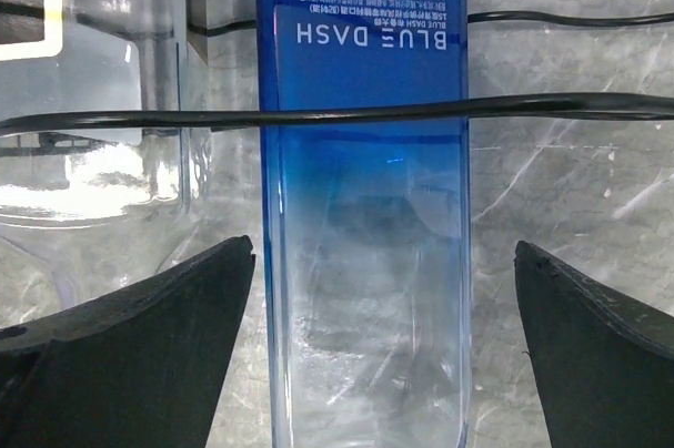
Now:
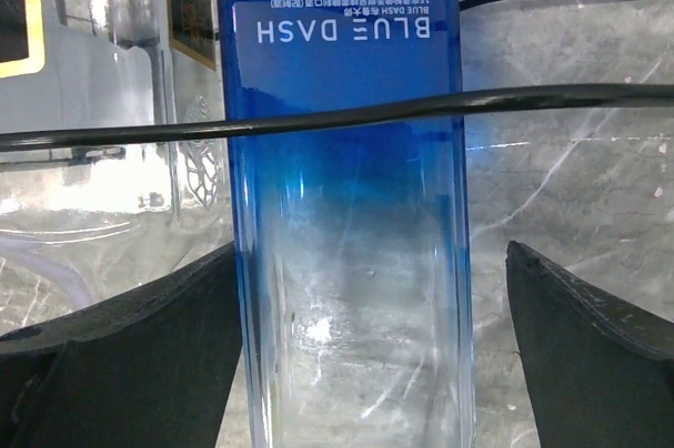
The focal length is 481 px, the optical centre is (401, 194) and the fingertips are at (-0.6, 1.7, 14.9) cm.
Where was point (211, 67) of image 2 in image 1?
[208, 63]
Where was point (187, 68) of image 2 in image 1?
[195, 62]
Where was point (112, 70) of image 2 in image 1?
[124, 59]
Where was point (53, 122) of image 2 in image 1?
[63, 107]
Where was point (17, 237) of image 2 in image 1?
[13, 224]
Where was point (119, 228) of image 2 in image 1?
[120, 217]
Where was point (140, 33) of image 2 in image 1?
[154, 26]
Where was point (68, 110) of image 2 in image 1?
[76, 96]
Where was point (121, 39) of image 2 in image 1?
[136, 30]
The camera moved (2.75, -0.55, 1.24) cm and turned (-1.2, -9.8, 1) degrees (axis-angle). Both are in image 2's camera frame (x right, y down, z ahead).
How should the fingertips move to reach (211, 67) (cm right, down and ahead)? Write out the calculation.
In image 1: (208, 63)
Lens distortion: small
Without the rotation = (208, 63) rotated by (1.2, 9.8, -1) degrees = (295, 62)
Disparity in x = 295 − 211 = 84 px
Pixels from centre = 295 − 401 = -106 px
Depth = (focal length × move right − pixels from centre × move ahead) / disparity = (481 × 2.75 − (-106) × 1.24) / 84 = (1322.75 − (-131.44)) / 84 = 1454.19 / 84 = 17.3 cm
Right of the camera = (x − centre x) × depth / focal length = (211 − 401) × 17.3 / 481 = -6.8 cm
Down from the camera = (y − centre y) × depth / focal length = (67 − 194) × 17.3 / 481 = -4.6 cm
Offset = (right, down, depth) − fingertips = (-6.8, -4.6, 17.3) − (-0.6, 1.7, 14.9) = (-6.2, -6.3, 2.4) cm
Would the fingertips close on that exact spot? no
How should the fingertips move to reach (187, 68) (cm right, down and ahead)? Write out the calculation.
In image 1: (195, 62)
Lens distortion: small
Without the rotation = (195, 62) rotated by (1.2, 9.8, -1) degrees = (283, 62)
Disparity in x = 283 − 187 = 96 px
Pixels from centre = 283 − 401 = -118 px
Depth = (focal length × move right − pixels from centre × move ahead) / disparity = (481 × 2.75 − (-118) × 1.24) / 96 = (1322.75 − (-146.32)) / 96 = 1469.07 / 96 = 15.3 cm
Right of the camera = (x − centre x) × depth / focal length = (187 − 401) × 15.3 / 481 = -6.8 cm
Down from the camera = (y − centre y) × depth / focal length = (68 − 194) × 15.3 / 481 = -4.0 cm
Offset = (right, down, depth) − fingertips = (-6.8, -4.0, 15.3) − (-0.6, 1.7, 14.9) = (-6.2, -5.7, 0.4) cm
Would the fingertips close on that exact spot? no
